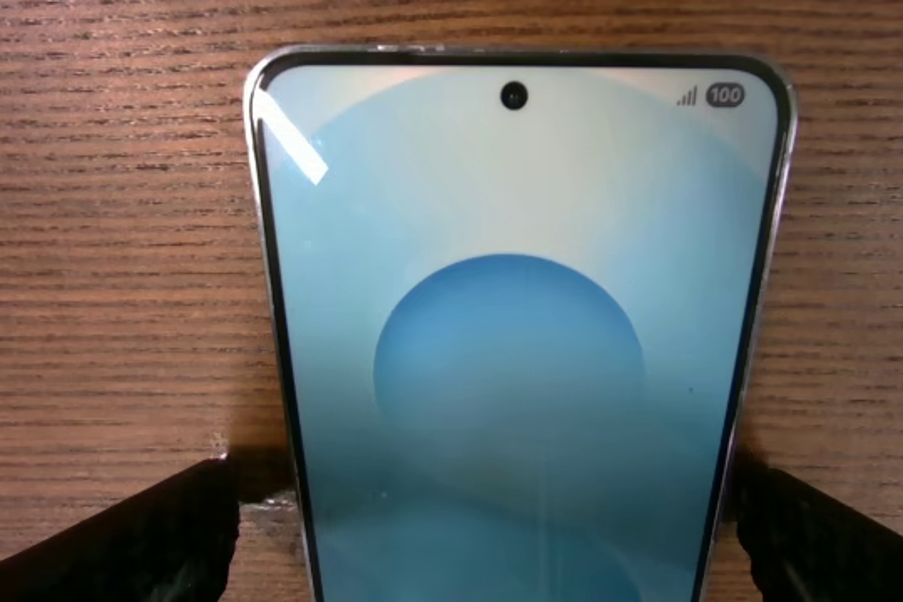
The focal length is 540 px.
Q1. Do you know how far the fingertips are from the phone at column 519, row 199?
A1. Around 5.2 cm

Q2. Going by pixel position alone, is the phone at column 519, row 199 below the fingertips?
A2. No

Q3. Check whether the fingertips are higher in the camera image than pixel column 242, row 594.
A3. Yes

